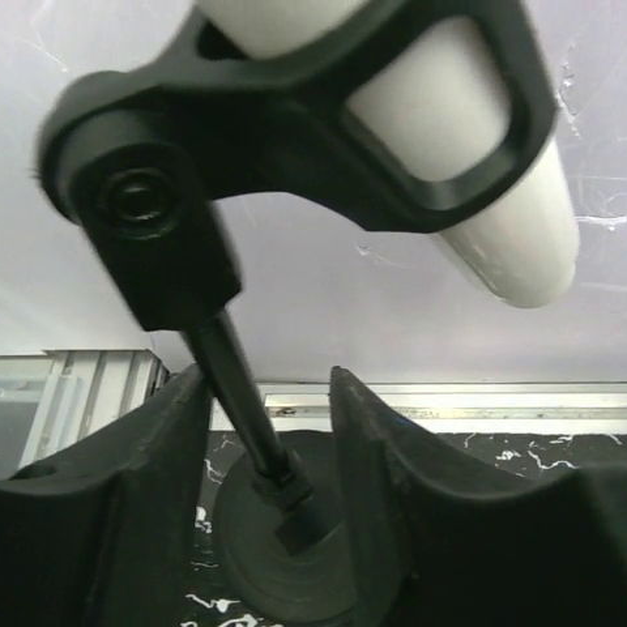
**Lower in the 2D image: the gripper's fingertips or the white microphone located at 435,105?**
In the 2D image, the gripper's fingertips appear lower than the white microphone located at 435,105.

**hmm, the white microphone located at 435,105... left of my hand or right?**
Going by the photo, right.

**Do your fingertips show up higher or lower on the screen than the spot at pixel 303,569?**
The fingertips are higher in the image.

